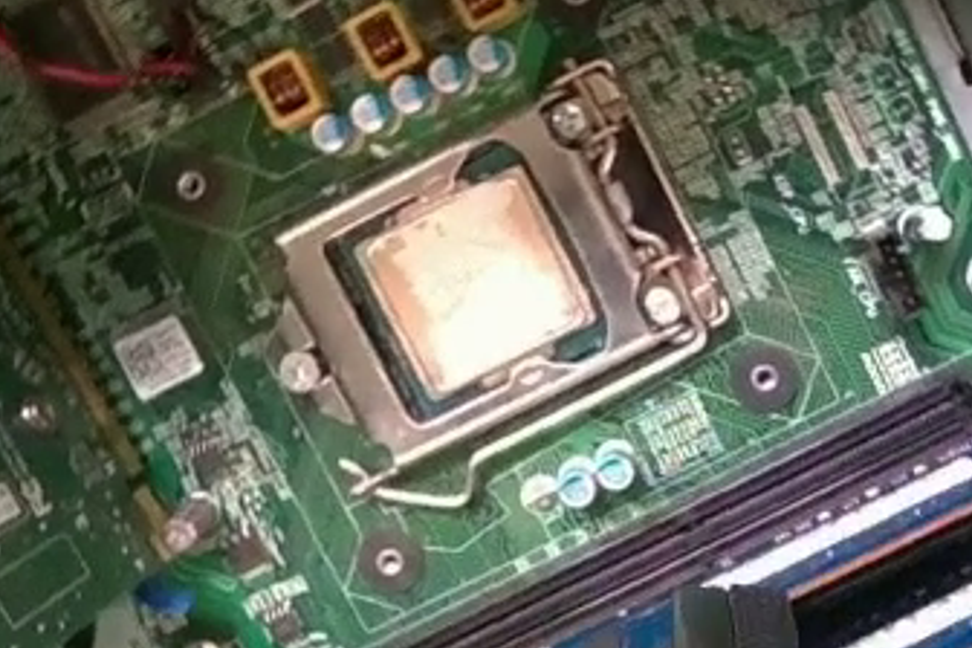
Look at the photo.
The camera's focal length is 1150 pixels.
the CPU socket longest dimension (centimeters):
7.2
the CPU socket width, estimated (centimeters):
5.1
